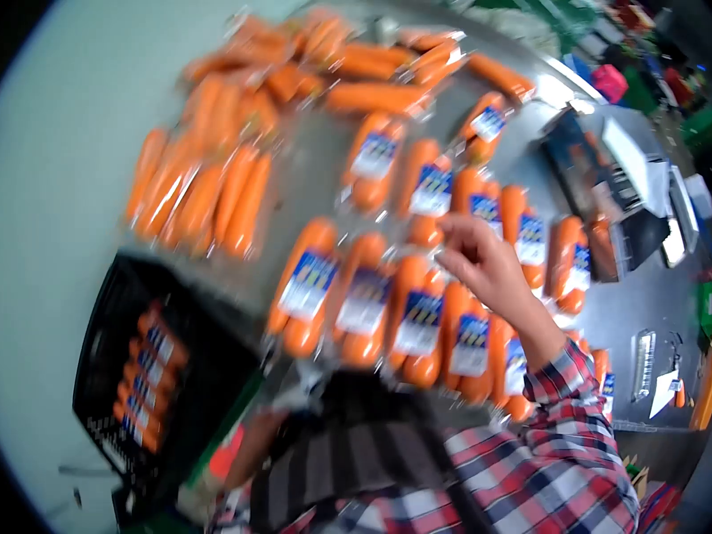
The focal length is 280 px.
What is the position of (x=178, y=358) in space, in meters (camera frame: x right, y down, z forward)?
(-0.457, 0.228, 0.561)

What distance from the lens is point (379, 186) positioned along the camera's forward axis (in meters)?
0.470

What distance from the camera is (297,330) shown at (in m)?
0.398

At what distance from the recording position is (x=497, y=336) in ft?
1.378

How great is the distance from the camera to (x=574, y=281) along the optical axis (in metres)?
0.439

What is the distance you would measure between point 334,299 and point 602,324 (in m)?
0.645

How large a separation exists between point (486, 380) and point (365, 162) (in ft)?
1.399

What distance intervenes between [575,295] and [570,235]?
5.41 inches

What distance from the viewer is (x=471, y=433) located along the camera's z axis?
217mm

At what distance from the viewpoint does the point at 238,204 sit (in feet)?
1.551

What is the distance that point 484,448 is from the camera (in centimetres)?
18.6

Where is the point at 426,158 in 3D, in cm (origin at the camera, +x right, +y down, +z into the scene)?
(13.1, -20.8, 48.4)

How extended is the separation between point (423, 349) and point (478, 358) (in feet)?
0.318

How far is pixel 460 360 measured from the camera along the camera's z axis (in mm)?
399

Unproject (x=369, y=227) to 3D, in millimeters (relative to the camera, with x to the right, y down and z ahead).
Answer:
(24, -70, 485)

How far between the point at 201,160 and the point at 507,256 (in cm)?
47.0

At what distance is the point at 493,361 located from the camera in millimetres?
400

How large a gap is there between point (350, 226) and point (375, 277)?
0.110 metres
